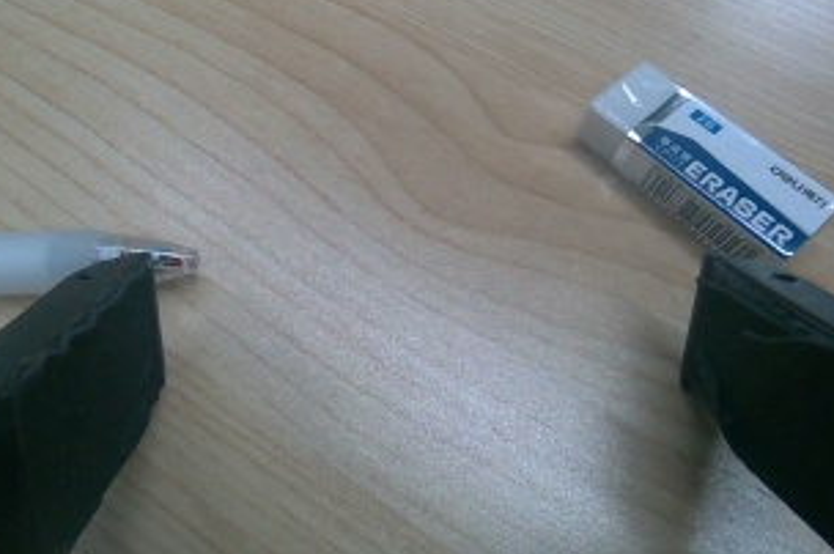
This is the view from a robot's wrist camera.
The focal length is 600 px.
Give me a length estimate for the small eraser. Answer in mm. Tell me briefly.
Answer: I'd guess 43 mm.
Looking at the small eraser, how wide is it? Answer in mm. Tell me briefly.
Answer: About 21 mm, judging by the image.
Depth of the small eraser from the viewer? Answer in mm. Tell me briefly.
Answer: Somewhere near 104 mm.
